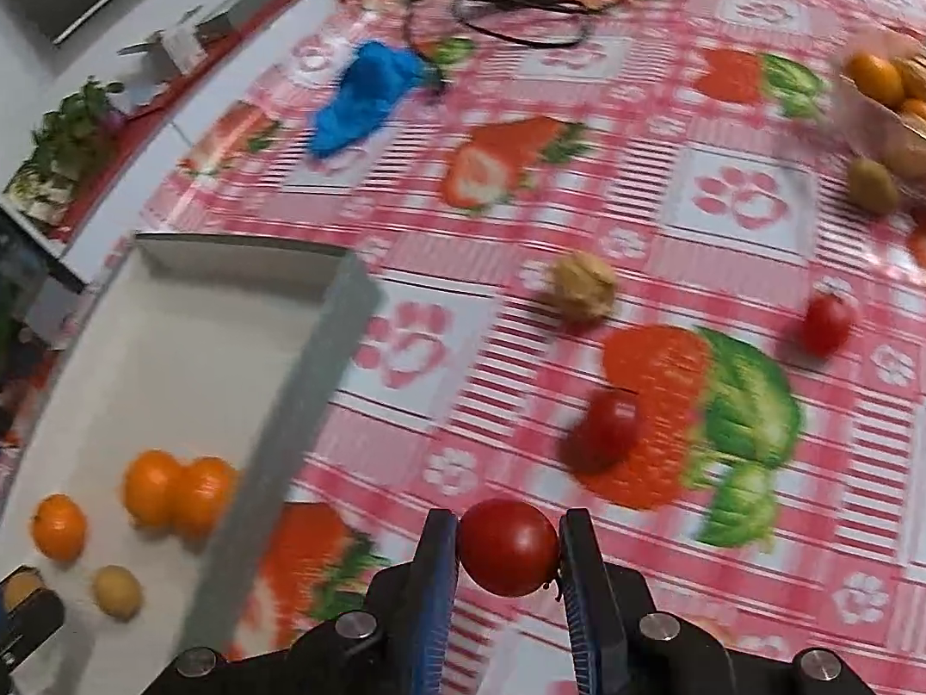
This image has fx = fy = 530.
I'd like to know the width of the walnut near 582,279. Round it.
1 inch
Could you figure out which of the cherry tomato near 505,539 and the glossy red tomato near 601,438 is farther away?
the glossy red tomato
